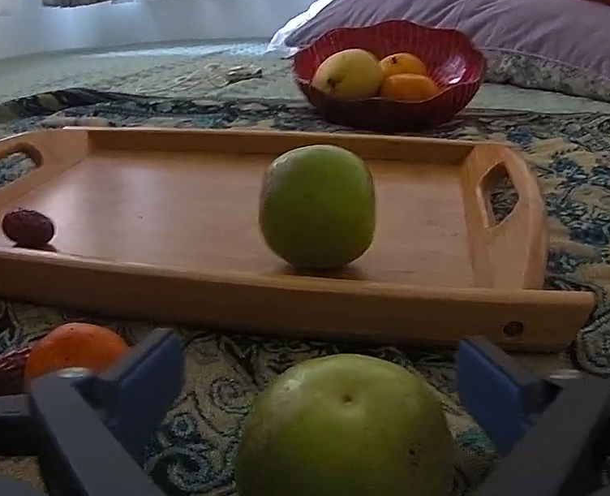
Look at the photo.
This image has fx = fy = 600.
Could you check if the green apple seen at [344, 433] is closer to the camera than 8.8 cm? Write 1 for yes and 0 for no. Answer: 0
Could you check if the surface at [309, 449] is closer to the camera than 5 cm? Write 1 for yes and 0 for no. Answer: 0
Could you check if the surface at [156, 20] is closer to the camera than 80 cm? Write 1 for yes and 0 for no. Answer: 0
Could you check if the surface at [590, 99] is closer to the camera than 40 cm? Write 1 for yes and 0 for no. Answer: 0
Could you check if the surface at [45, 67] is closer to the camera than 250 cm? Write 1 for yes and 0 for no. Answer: 1
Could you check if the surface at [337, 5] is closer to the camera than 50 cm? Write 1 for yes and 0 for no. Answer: 0
